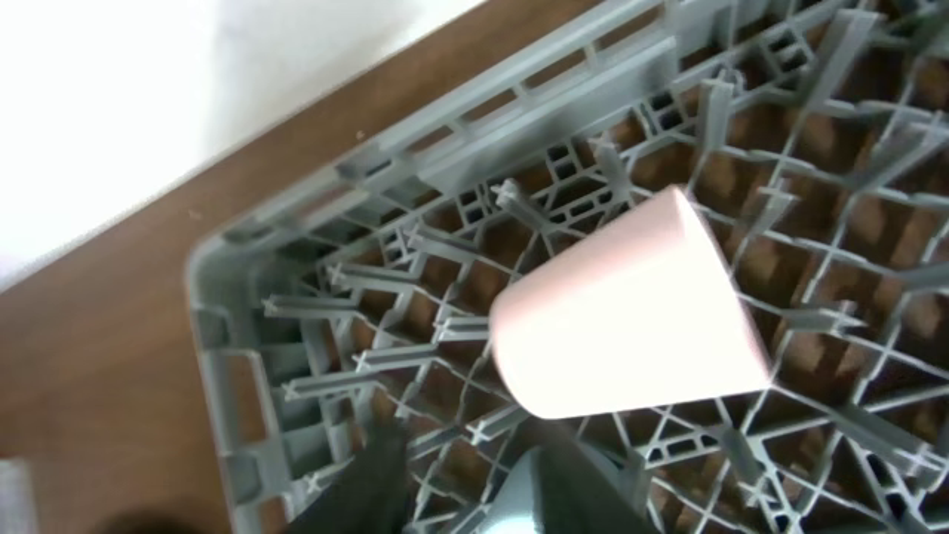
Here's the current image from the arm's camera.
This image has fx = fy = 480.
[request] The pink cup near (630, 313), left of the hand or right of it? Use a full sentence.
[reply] Relative to the gripper, the pink cup near (630, 313) is on the right.
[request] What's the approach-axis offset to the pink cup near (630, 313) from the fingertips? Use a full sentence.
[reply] To be level with the pink cup near (630, 313), the gripper must still advance 6.1 centimetres.
